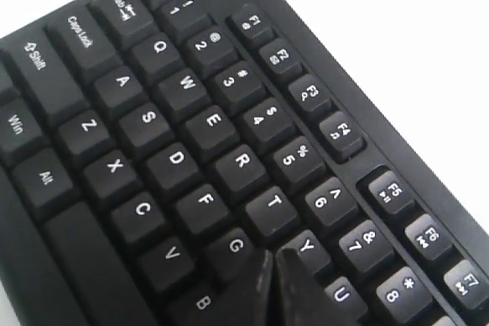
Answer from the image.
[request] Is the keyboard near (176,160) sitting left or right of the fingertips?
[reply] left
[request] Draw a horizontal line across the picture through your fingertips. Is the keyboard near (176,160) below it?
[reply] no
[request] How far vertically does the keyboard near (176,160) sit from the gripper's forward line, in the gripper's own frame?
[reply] 1.2 inches up
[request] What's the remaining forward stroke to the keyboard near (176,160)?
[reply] 1.5 inches
